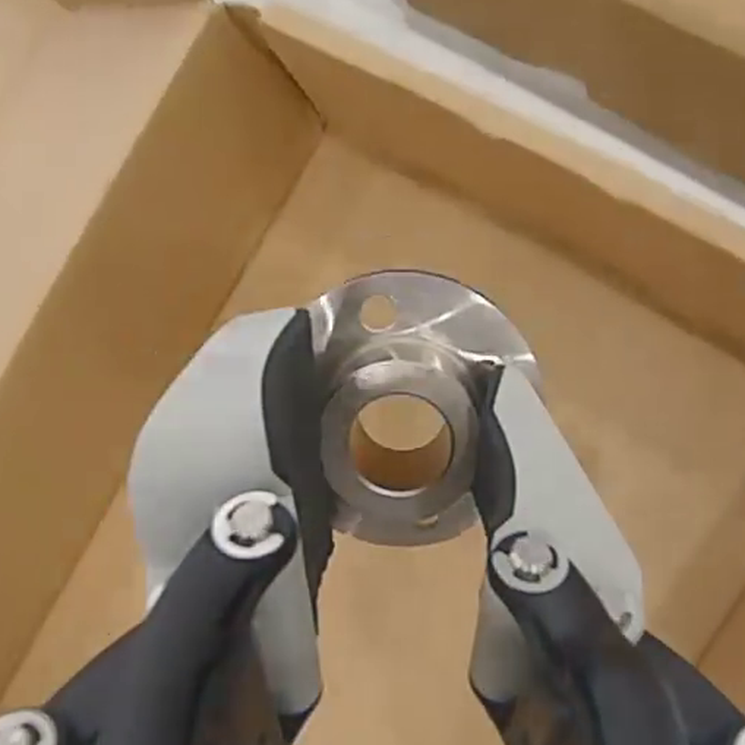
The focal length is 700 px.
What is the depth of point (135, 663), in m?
0.07
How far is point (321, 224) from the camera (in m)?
0.25
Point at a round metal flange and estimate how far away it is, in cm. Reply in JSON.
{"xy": [423, 337], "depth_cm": 12.6}
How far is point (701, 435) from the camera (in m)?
0.22
